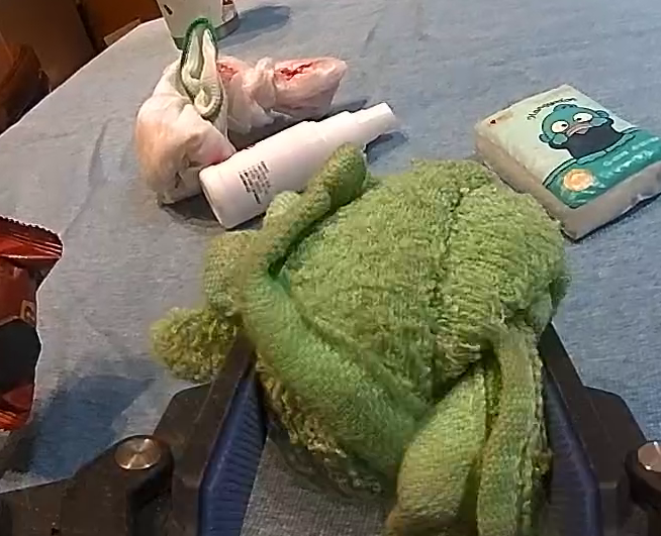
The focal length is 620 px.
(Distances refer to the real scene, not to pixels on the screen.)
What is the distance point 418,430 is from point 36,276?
15.6 cm

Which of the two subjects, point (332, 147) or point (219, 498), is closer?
point (219, 498)

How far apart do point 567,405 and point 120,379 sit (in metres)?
0.183

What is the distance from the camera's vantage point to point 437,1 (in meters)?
0.457

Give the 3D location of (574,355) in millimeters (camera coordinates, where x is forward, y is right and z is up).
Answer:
(176, 72, -28)

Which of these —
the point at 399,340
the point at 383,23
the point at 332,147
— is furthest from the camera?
the point at 383,23

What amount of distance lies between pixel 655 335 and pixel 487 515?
111 mm

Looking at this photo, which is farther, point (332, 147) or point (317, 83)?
point (317, 83)

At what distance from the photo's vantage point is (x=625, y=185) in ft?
0.681

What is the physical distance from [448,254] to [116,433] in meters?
0.148

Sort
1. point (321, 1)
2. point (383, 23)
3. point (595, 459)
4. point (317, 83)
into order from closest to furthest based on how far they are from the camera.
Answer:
point (595, 459) → point (317, 83) → point (383, 23) → point (321, 1)

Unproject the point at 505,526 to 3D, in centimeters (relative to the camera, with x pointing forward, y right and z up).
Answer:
(8.8, 2.6, -4.1)

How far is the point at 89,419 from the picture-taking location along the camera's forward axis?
0.706 feet

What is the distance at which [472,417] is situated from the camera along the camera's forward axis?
9.8cm

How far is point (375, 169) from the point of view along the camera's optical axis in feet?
0.945

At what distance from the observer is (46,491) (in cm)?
8.0

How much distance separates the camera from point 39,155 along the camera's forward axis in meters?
0.441

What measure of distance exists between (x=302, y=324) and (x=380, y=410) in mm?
21

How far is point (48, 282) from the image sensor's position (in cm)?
29.8

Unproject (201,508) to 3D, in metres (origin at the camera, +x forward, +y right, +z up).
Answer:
(0.077, -0.017, -0.032)

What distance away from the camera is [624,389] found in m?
0.161

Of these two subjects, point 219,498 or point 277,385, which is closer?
point 219,498

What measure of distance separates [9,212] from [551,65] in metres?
0.358
